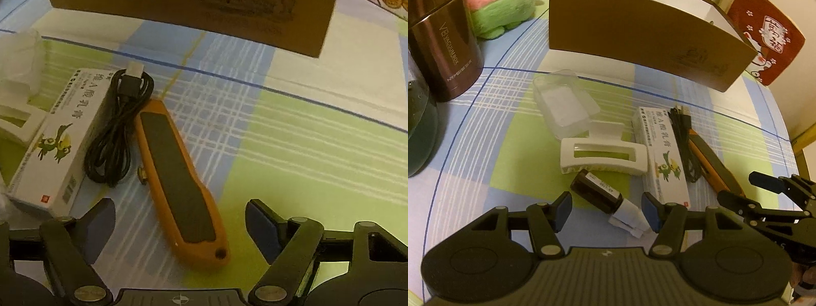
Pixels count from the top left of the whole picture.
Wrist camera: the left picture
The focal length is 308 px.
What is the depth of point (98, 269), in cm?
17.0
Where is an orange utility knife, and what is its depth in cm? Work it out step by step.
Pixel: (180, 180)
Edge pixels: (151, 198), (198, 177)
Size in the image = √((198 - 151)² + (198 - 177)²) = 51 px
Actual size ≈ 3.1 cm
Depth = focal length × actual size / size in the image = 308 × 3.1 / 51 = 18.7 cm
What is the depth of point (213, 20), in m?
0.297
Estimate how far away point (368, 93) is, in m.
0.250
